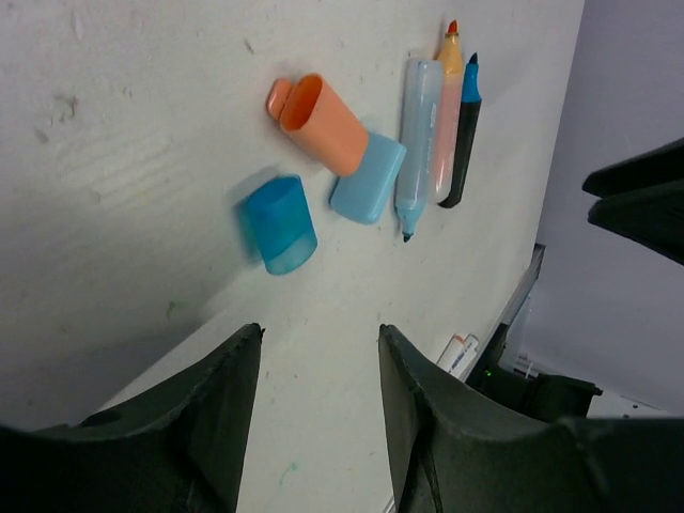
(1) Roughly how far is pixel <419, 261> from pixel <368, 364> in the actual scene?
1: 3 in 2: 2 in 3: 1 in
Solution: 1: 3 in
(2) Which is the more faraway one, pixel <613, 385> or pixel <268, 158>?
1: pixel <613, 385> 2: pixel <268, 158>
Solution: 1: pixel <613, 385>
(3) How far are pixel <312, 258> and pixel <381, 88> from each other? Roughly is fine.
Solution: 3 in
(4) Please report the distance between the lens and pixel <22, 35>.
1: 3 in 2: 14 in 3: 5 in 4: 9 in
Solution: 1: 3 in
